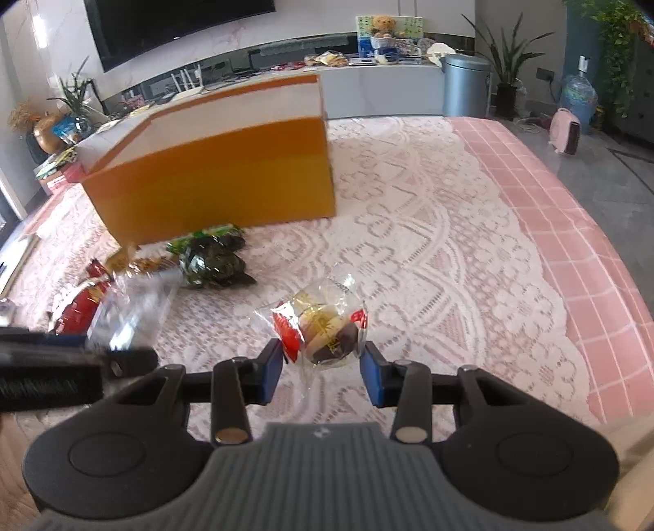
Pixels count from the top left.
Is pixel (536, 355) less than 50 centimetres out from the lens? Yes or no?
yes

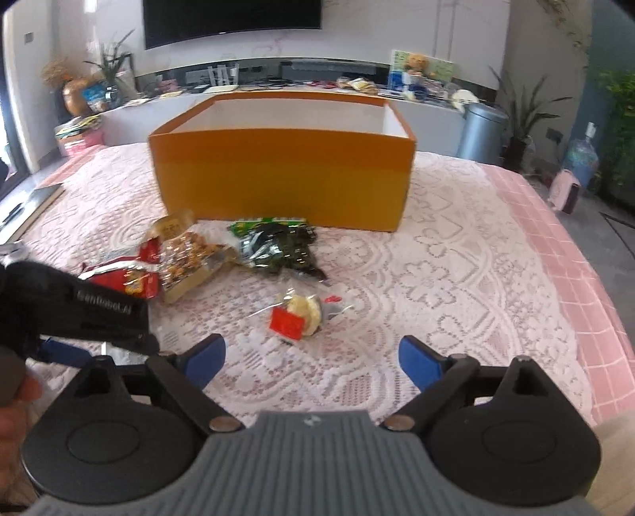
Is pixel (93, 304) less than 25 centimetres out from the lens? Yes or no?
yes

